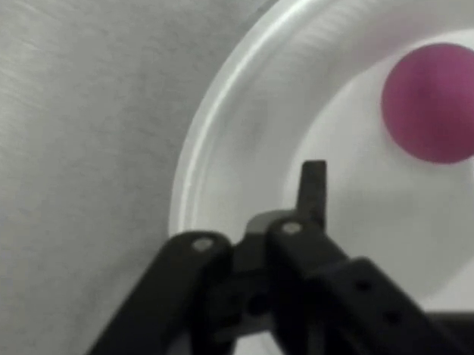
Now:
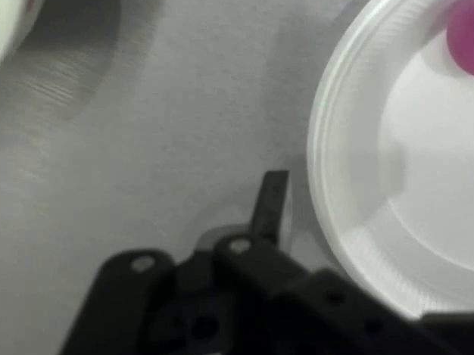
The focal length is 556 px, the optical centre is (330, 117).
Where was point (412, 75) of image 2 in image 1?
[326, 129]
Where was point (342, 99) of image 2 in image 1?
[222, 163]
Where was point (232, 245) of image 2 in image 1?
on the gripper
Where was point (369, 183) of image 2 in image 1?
hidden
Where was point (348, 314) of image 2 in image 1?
on the gripper
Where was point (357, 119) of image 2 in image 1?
[247, 190]
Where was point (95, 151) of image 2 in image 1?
out of view
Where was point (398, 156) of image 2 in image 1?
hidden
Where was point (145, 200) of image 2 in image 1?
out of view
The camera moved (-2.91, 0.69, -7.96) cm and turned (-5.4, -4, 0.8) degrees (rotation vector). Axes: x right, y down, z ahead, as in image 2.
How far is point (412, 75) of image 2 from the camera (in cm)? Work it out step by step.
In image 1: (326, 129)
Lens distortion: small
With the camera's turn undone = (326, 129) rotated by (5.4, 4, -0.8) degrees = (365, 76)
Disparity in x = 365 - 412 = -47 px
Pixels from centre = 365 - 330 = 35 px
Depth = (focal length · move right - pixels from centre · move ahead) / disparity = (556 · (-2.91) - 35 · (-7.96)) / (-47) = (-1617.96 - (-278.6)) / (-47) = -1339.36 / (-47) = 28.5 cm
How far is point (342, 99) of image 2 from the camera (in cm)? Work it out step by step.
In image 1: (222, 163)
Lens distortion: small
With the camera's turn undone = (222, 163) rotated by (5.4, 4, -0.8) degrees = (262, 111)
Disparity in x = 262 - 342 = -80 px
Pixels from centre = 262 - 330 = -68 px
Depth = (focal length · move right - pixels from centre · move ahead) / disparity = (556 · (-2.91) - (-68) · (-7.96)) / (-80) = (-1617.96 - 541.28) / (-80) = -2159.24 / (-80) = 27.0 cm
